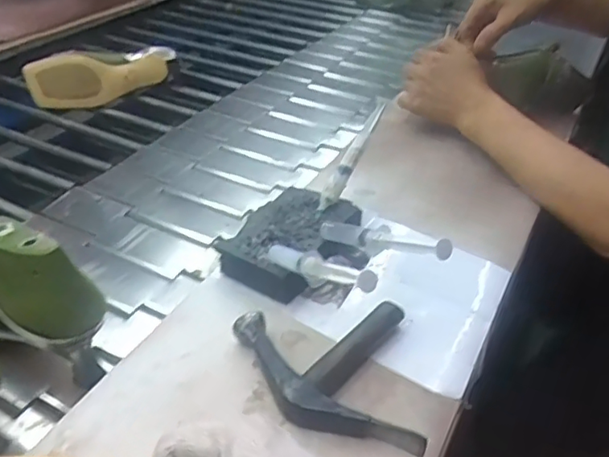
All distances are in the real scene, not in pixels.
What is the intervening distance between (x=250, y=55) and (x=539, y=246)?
0.72 m

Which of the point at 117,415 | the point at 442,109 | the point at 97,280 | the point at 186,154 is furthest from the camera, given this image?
the point at 186,154

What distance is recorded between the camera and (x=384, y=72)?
1.09 m

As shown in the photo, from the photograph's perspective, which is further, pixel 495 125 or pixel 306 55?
pixel 306 55

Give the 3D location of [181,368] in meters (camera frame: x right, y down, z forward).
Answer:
(-0.096, 0.109, 0.452)

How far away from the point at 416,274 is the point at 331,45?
789 mm

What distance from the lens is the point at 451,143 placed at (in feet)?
2.35

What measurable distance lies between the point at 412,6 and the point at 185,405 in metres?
1.21

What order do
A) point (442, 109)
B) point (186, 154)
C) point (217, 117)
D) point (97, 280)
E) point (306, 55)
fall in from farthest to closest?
point (306, 55) > point (217, 117) > point (186, 154) > point (442, 109) > point (97, 280)

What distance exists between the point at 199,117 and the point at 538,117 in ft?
1.73

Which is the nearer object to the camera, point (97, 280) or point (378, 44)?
point (97, 280)

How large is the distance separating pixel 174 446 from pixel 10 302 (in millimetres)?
239

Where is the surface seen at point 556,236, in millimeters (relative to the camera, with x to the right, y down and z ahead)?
(287, 9, 638)

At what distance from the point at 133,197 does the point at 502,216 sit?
0.46 meters

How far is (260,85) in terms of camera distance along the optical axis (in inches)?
40.75

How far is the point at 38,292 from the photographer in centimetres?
45.3

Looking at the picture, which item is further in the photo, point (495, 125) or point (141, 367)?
point (495, 125)

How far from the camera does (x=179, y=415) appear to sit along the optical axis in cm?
42.1

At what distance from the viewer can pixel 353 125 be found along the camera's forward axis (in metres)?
0.91

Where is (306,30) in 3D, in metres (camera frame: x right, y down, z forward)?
(0.004, -0.432, 1.255)

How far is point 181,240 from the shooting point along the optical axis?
674mm

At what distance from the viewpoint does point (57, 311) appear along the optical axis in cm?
45.8

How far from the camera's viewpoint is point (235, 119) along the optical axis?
921 mm
